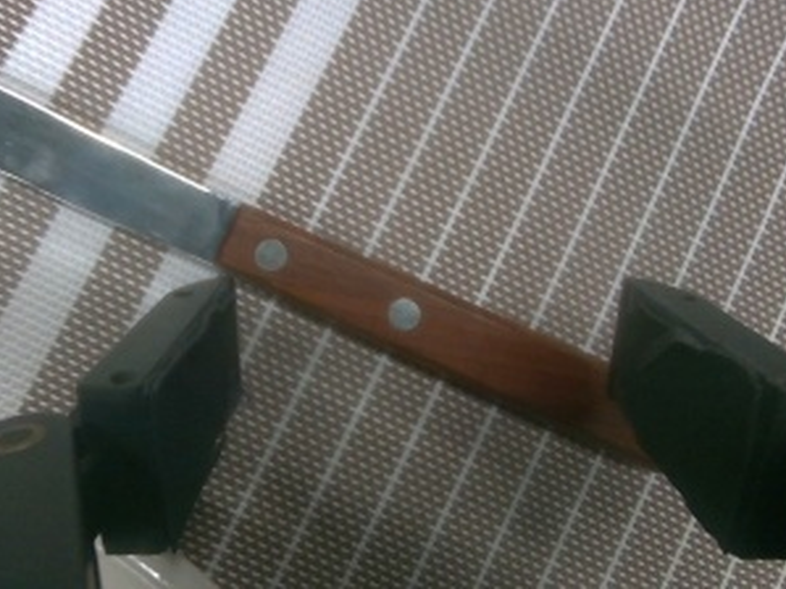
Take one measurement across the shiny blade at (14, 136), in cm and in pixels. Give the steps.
Actual span ≈ 1.5 cm
Opposite edges: (0, 170), (30, 103)
Span in pixels = sqrt((30 - 0)^2 + (170 - 103)^2) = 73 px
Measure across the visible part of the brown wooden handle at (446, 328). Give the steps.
Actual span ≈ 1.6 cm
Opposite edges: (428, 369), (459, 300)
Span in pixels = sqrt((459 - 428)^2 + (369 - 300)^2) = 76 px
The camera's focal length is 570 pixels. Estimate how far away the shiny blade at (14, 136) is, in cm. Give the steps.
Distance from the camera = focal length * actual span / span in pixels = 570 * 1.5 / 73 = 11.7 cm
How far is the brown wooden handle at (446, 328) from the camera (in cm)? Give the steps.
Distance from the camera = focal length * actual span / span in pixels = 570 * 1.6 / 76 = 12.0 cm
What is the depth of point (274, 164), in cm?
12.1
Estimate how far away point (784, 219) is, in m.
0.134
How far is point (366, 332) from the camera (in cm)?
11.7
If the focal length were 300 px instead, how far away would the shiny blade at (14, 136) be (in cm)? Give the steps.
Distance from the camera = focal length * actual span / span in pixels = 300 * 1.5 / 73 = 6.2 cm
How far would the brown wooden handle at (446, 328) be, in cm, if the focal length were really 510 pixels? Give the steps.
Distance from the camera = focal length * actual span / span in pixels = 510 * 1.6 / 76 = 10.7 cm
